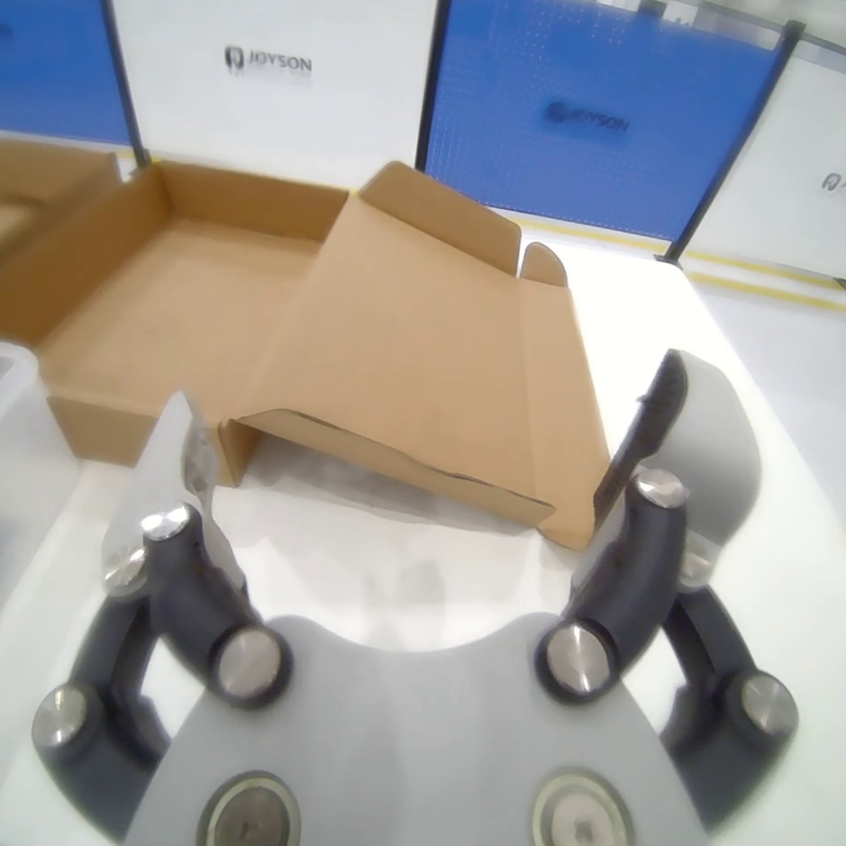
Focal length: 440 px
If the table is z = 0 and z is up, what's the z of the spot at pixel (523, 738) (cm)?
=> 21.1
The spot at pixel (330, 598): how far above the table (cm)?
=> 0.0
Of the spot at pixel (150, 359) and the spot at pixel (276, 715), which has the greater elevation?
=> spot at pixel (276, 715)
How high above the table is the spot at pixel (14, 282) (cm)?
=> 5.2
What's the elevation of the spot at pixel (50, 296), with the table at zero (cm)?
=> 2.4
